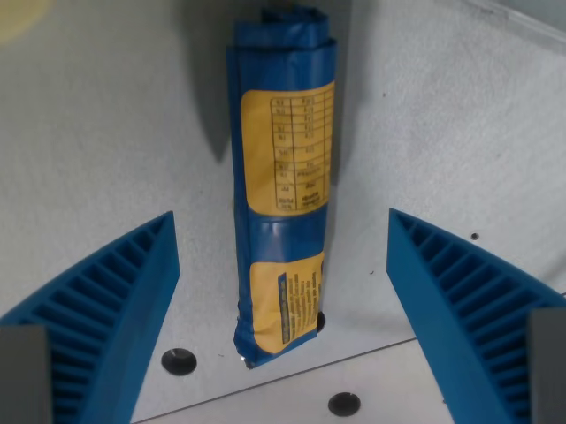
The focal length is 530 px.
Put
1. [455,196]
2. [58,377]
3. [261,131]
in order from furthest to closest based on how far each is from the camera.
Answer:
[455,196], [261,131], [58,377]

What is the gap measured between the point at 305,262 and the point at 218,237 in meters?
0.048

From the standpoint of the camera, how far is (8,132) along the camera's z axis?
22.0 cm

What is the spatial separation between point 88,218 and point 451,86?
0.165 m

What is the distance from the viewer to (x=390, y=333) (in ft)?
0.907

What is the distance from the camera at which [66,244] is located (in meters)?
0.245

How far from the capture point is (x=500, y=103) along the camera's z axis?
0.723 feet

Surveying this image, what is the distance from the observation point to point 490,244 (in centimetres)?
25.3

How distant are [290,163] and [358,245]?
0.070 metres

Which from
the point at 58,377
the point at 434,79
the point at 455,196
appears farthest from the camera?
the point at 455,196

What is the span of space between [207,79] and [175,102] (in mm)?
16

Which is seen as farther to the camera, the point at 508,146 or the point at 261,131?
the point at 508,146

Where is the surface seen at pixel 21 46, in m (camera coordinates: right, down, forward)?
(-0.100, -0.065, 0.204)

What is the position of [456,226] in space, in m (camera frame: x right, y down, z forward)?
(0.079, 0.004, 0.248)

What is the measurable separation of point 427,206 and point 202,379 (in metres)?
0.149

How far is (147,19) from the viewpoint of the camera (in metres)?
0.201

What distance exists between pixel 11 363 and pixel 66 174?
0.154m

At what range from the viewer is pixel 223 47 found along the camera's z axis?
0.676 feet

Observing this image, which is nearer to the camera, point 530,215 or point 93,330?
point 93,330

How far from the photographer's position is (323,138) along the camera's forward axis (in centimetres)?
19.9

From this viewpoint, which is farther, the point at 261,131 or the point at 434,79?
the point at 434,79

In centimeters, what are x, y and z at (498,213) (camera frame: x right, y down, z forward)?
(9.7, -0.2, 24.5)

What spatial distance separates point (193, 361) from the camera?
0.922 feet
